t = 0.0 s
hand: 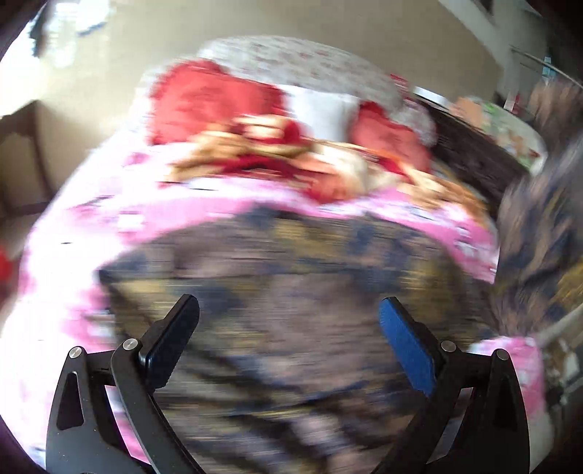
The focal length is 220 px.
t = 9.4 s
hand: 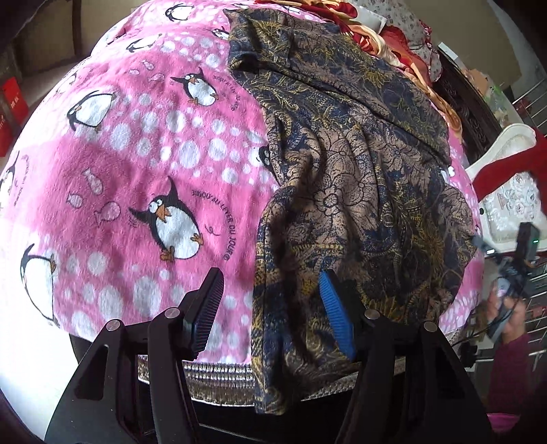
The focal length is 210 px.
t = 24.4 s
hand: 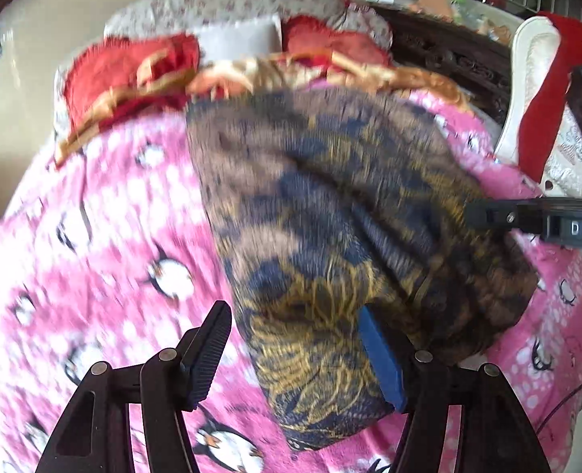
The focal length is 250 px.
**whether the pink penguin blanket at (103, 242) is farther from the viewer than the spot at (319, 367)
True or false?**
True.

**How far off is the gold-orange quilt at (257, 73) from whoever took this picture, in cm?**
About 25.1 centimetres.

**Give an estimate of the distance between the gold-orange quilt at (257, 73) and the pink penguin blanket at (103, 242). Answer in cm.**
Around 24.4 centimetres, point to point.

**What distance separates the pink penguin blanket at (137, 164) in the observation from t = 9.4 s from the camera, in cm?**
Approximately 12.8 centimetres.

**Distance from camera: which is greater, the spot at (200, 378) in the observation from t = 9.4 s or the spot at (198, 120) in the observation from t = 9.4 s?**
The spot at (198, 120) in the observation from t = 9.4 s is more distant.

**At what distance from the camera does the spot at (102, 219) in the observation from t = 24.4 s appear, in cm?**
16.1 centimetres or so.

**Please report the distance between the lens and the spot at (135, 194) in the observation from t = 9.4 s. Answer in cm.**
It's roughly 12.2 centimetres from the lens.

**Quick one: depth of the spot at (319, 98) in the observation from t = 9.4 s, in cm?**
21.0 centimetres or so.

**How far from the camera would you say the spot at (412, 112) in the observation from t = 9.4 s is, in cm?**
29.1 centimetres from the camera.

